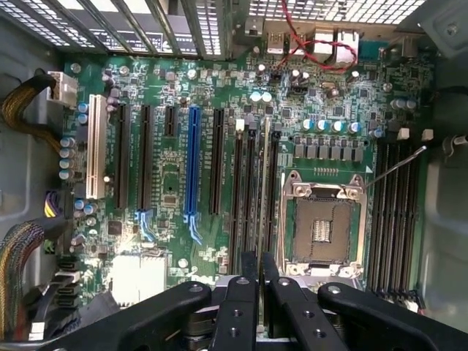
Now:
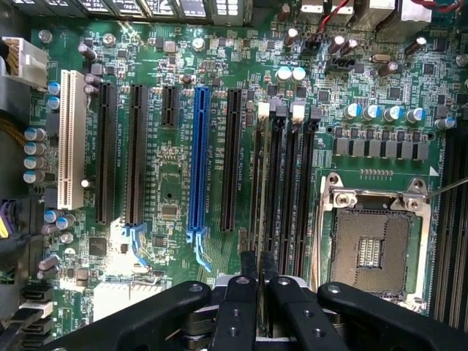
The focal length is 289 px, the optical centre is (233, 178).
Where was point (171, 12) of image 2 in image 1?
[171, 50]
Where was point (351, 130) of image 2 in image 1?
[306, 138]
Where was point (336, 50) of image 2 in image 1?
[294, 79]
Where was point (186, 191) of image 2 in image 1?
[182, 185]
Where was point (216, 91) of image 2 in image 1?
[205, 109]
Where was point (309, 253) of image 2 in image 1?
[276, 231]
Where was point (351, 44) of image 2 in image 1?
[304, 76]
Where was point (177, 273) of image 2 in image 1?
[176, 248]
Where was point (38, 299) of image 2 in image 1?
[70, 268]
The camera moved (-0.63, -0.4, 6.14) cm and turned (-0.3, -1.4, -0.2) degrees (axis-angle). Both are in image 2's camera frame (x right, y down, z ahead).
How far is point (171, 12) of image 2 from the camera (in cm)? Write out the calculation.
In image 1: (171, 50)
Lens distortion: small
Corrected for the turn = (171, 50) rotated by (0.3, 1.4, 0.2) degrees = (179, 49)
Parallax in y = 49 - 12 = 37 px
Pixels from centre = 49 - 178 = -129 px
Depth = (focal length * move down - pixels from centre * move ahead) / parallax = (289 * (-0.4) - (-129) * 6.14) / 37 = (-115.6 - (-792.06)) / 37 = 676.46 / 37 = 18.3 cm
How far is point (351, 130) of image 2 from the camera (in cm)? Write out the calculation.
In image 1: (306, 138)
Lens distortion: small
Corrected for the turn = (306, 138) rotated by (0.3, 1.4, 0.2) degrees = (314, 136)
Parallax in x = 314 - 351 = -37 px
Pixels from centre = 314 - 233 = 81 px
Depth = (focal length * move right - pixels from centre * move ahead) / parallax = (289 * (-0.63) - 81 * 6.14) / (-37) = (-182.07 - 497.34) / (-37) = -679.41 / (-37) = 18.4 cm
